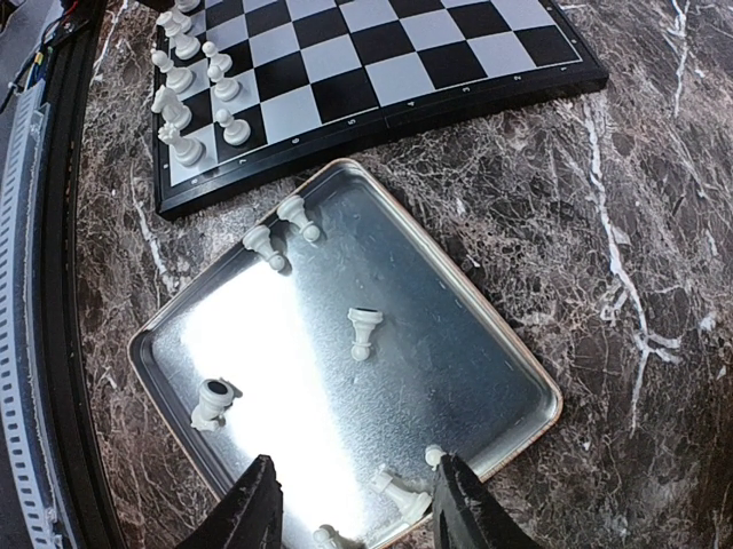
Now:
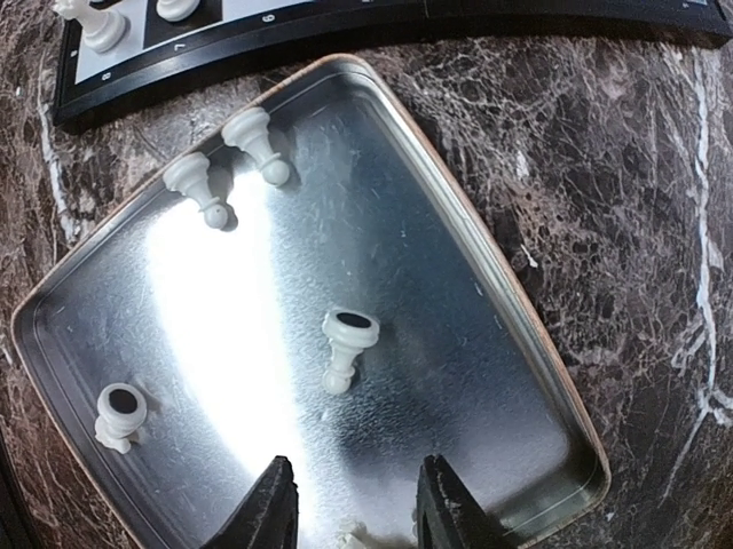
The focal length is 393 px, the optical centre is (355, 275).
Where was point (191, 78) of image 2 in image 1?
[251, 181]
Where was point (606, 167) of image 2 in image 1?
[518, 196]
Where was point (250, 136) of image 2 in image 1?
[294, 213]
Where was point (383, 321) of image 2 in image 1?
[385, 313]
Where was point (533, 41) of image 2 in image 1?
[459, 126]
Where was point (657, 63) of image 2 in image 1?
[552, 115]
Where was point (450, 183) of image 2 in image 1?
[415, 226]
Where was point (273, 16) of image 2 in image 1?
[298, 139]
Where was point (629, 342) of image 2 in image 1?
[559, 306]
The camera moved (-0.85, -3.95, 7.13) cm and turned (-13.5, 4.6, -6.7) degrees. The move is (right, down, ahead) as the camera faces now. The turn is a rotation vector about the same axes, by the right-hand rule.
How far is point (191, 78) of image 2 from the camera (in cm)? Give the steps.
In image 1: (251, 181)
Lens distortion: too large to triangulate
Depth ≈ 11.5 cm
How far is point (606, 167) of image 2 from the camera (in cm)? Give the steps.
In image 1: (518, 196)
Lens distortion: too large to triangulate
Depth ≈ 11.2 cm
